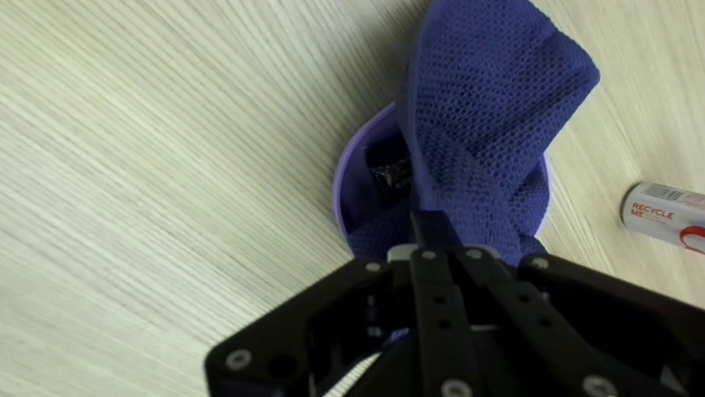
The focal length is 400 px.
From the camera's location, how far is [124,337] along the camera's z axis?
0.263 metres

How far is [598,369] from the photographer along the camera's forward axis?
0.073 meters

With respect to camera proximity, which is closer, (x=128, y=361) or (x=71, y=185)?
(x=71, y=185)

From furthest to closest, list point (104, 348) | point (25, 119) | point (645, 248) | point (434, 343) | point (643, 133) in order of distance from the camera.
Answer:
point (645, 248)
point (643, 133)
point (104, 348)
point (25, 119)
point (434, 343)

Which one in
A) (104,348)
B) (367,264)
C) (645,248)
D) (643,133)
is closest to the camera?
(367,264)

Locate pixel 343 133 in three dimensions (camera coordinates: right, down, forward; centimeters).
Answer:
(-0.9, -4.4, 29.2)

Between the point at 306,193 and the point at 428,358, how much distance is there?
8.75 inches

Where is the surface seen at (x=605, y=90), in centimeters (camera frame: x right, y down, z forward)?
(24.3, -10.1, 39.2)

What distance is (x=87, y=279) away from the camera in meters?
0.246

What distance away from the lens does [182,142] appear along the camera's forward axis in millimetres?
249

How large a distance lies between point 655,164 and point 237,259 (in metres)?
0.464

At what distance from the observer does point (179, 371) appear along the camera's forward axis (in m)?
0.285

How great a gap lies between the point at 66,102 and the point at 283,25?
0.131m

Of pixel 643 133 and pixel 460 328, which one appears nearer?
pixel 460 328

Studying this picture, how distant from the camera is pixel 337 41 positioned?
27.3 cm

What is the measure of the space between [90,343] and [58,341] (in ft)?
0.056

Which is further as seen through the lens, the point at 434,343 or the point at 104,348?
the point at 104,348

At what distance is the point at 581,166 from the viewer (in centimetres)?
40.6

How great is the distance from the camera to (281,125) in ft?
0.890

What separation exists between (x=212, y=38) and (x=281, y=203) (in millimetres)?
114

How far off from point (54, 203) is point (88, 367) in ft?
0.361

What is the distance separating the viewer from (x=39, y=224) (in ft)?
0.750

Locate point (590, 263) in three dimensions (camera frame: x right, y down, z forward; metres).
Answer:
(0.263, 0.078, 0.452)
